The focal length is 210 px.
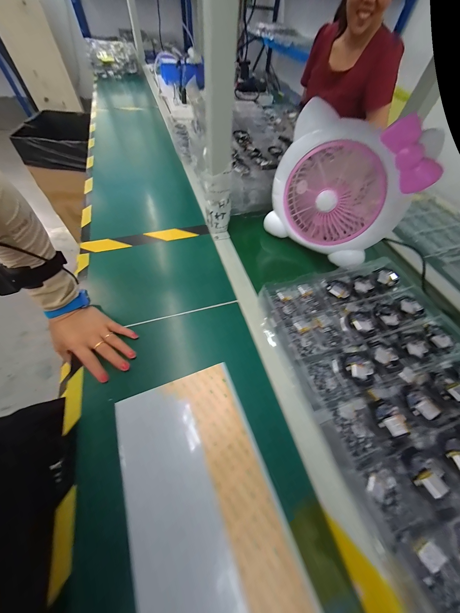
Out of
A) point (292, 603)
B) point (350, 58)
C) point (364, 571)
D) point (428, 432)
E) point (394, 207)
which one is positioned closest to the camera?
point (292, 603)

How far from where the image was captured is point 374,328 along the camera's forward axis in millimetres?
367

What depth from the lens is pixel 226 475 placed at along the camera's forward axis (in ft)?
0.889

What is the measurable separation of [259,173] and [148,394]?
1.753 ft

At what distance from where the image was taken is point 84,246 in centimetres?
47.2

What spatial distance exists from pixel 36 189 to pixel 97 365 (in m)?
1.543

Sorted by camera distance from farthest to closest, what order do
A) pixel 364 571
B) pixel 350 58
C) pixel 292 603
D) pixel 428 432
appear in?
pixel 350 58, pixel 428 432, pixel 364 571, pixel 292 603

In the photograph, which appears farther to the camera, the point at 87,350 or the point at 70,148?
the point at 70,148

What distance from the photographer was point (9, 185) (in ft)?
0.770

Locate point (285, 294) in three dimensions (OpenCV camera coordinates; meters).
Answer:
(0.107, -0.023, 0.403)

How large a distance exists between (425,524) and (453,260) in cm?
55.5

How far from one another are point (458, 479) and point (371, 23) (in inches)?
57.32

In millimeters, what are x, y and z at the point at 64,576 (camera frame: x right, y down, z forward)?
(-170, 277, 214)

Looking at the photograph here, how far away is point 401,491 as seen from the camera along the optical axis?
25.2 cm

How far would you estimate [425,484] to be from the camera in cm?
24.8

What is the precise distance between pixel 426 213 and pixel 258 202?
51.3cm

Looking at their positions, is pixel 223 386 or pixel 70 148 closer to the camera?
pixel 223 386

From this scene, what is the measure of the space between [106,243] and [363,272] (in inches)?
22.74

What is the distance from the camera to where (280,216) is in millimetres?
493

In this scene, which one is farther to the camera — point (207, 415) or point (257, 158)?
point (257, 158)

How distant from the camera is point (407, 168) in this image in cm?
33.1

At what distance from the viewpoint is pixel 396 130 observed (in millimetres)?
319

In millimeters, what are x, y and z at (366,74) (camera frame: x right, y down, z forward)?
(588, -999, 897)
